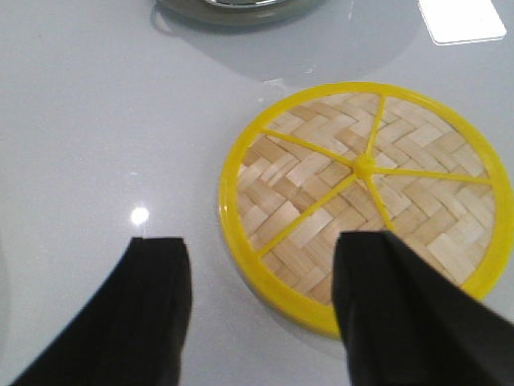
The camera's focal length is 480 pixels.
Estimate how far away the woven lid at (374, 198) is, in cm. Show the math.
Real size ~ 21.9 cm
Endpoints: (226, 238), (501, 164)
Apparent size = sqrt((501 - 226)**2 + (238 - 164)**2) = 285 px
Depth = focal length * real size / apparent size = 480 * 21.9 / 285 = 36.9 cm
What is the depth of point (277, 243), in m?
0.35
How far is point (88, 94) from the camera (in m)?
0.49
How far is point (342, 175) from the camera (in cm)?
36.1
